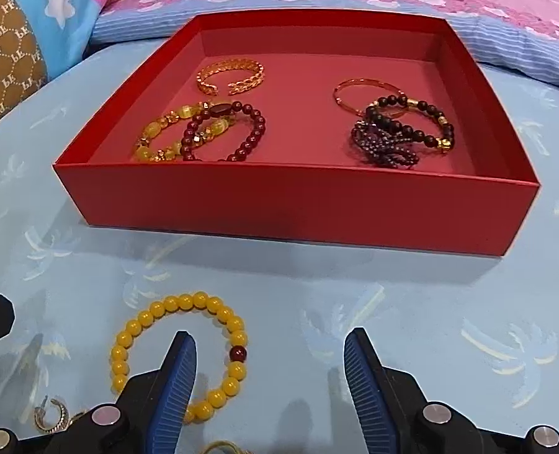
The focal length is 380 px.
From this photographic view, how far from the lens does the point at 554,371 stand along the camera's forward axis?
0.13 m

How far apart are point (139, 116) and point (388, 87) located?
7.70 inches

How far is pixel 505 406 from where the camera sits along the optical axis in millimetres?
127

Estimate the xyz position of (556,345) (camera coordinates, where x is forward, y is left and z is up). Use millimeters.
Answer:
(140, -130, -53)

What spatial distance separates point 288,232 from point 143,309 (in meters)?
0.08

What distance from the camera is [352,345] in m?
0.11

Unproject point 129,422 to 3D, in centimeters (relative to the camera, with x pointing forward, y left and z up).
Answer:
(7.3, 3.3, -4.3)

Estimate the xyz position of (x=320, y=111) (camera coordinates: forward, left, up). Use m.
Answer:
(0.274, -0.030, 0.085)

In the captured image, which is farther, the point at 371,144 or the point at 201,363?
the point at 371,144

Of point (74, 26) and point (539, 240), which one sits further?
point (74, 26)

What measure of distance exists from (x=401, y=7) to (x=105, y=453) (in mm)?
453

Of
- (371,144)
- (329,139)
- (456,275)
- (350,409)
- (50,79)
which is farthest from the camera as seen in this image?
(50,79)

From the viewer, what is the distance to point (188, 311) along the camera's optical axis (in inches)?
6.82

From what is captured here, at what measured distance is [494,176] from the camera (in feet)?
0.62

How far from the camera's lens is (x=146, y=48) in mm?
424

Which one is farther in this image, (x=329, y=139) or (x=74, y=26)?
(x=74, y=26)

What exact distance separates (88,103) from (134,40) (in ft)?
0.59

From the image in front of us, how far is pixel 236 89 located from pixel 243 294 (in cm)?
19.1

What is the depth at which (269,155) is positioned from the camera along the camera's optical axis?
24.3 centimetres

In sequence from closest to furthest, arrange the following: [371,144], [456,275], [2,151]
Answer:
[456,275] < [371,144] < [2,151]

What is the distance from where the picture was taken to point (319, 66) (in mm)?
327

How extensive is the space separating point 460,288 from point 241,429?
0.12 meters

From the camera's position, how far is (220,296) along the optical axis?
0.582ft
